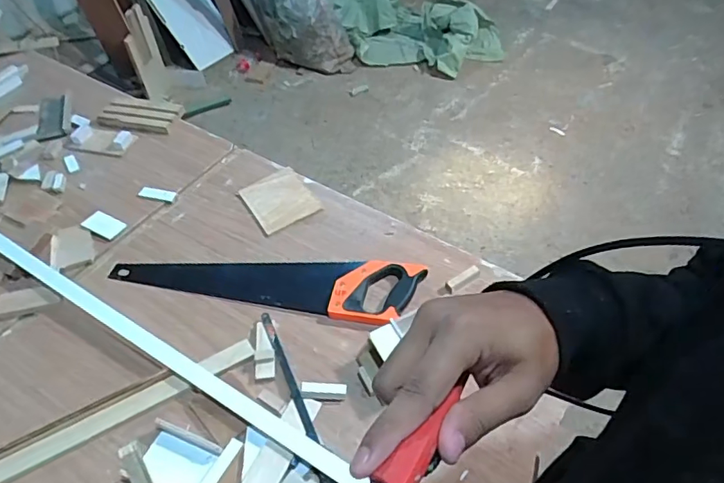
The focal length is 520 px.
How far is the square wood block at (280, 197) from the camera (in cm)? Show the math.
Opposite edges: (252, 215), (308, 187)
True span ≈ 12.0 cm
Apparent span = sqrt((308 - 252)^2 + (215 - 187)^2) = 63 px
Distance = focal length * true span / apparent span = 520 * 12.0 / 63 = 99.0 cm
